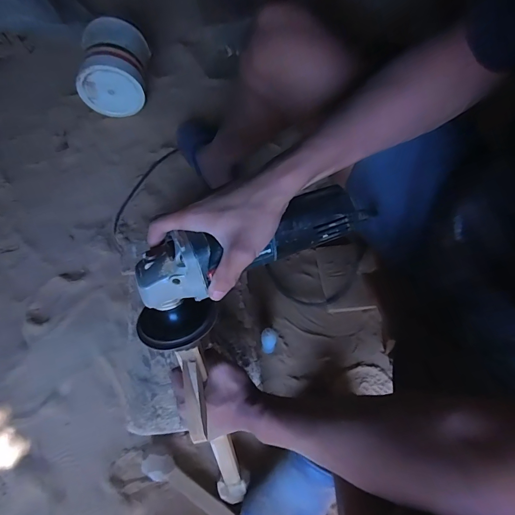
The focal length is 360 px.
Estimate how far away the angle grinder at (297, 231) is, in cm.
38.5
